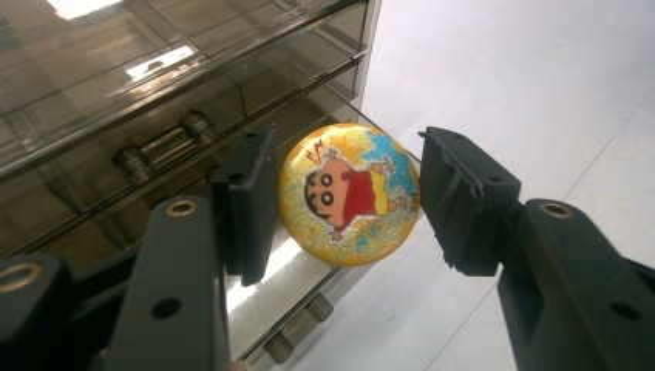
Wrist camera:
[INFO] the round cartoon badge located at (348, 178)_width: 1.7 inches
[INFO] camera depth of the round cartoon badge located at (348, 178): 4.1 inches
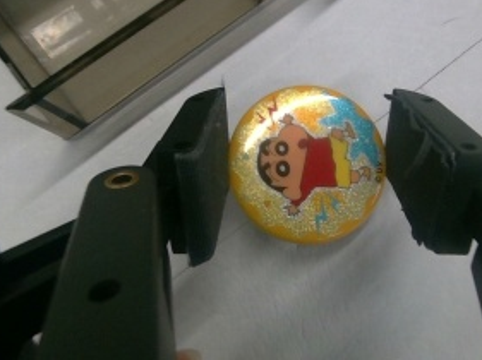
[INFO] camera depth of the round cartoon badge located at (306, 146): 3.7 inches
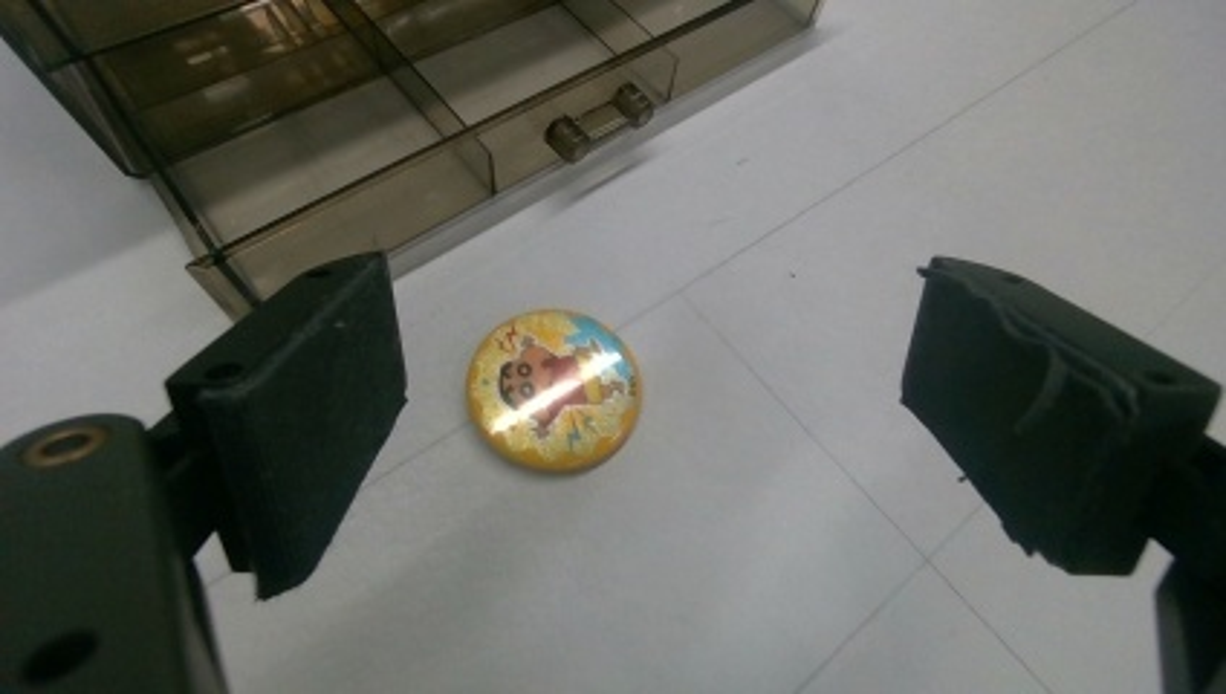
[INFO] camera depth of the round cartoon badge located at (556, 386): 6.1 inches
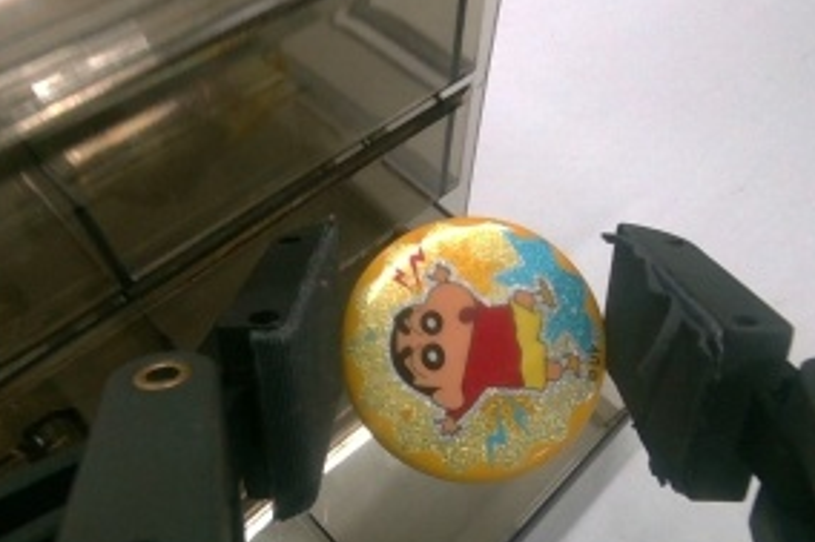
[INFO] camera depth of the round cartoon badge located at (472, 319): 4.1 inches
